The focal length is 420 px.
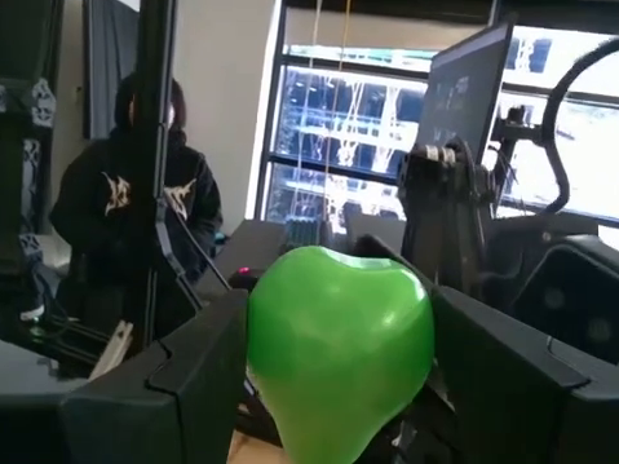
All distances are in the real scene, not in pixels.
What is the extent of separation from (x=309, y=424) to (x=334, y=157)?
340.6cm

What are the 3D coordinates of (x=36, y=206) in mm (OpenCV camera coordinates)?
(-422, -40, 638)

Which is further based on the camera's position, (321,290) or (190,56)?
(190,56)

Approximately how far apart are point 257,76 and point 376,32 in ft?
3.09

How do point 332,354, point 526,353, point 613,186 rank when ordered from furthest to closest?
point 613,186, point 332,354, point 526,353

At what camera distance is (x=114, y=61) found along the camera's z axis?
8.457ft

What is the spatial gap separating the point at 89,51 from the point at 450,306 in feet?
9.41

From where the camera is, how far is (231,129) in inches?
131.76

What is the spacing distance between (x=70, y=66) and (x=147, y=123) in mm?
2537

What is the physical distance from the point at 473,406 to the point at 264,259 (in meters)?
0.93

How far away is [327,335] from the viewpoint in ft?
0.30

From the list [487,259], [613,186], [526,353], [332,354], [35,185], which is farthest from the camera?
[613,186]

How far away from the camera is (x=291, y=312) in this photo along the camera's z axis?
0.10 metres

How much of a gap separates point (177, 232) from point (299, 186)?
2985mm

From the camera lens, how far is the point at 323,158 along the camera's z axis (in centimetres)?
345.6

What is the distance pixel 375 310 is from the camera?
9.3cm

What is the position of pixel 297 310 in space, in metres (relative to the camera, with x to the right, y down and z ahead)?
(-0.003, 0.018, 0.095)

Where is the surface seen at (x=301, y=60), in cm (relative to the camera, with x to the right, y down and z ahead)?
(-6.1, -135.0, 327.0)

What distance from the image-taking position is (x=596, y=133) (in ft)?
9.76

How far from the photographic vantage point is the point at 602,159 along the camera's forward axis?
300.5cm

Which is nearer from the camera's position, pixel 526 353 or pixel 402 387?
pixel 526 353

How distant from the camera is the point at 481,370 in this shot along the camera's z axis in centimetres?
8.0

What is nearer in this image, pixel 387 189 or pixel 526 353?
pixel 526 353
